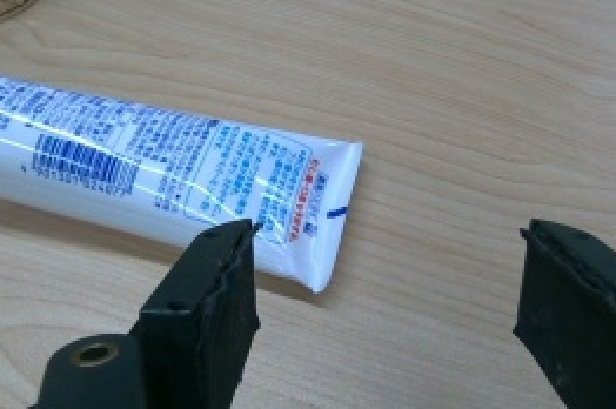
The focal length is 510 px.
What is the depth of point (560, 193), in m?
0.185
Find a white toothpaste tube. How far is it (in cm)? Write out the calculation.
Position in the image: (154, 170)
Endpoints: (88, 219), (118, 100)
Span in pixels = √((118 − 88)² + (219 − 100)²) = 123 px
Real span ≈ 3.9 cm
Depth = focal length × real span / span in pixels = 510 × 3.9 / 123 = 16.2 cm
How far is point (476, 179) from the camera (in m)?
0.188
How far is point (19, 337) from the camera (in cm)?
15.1
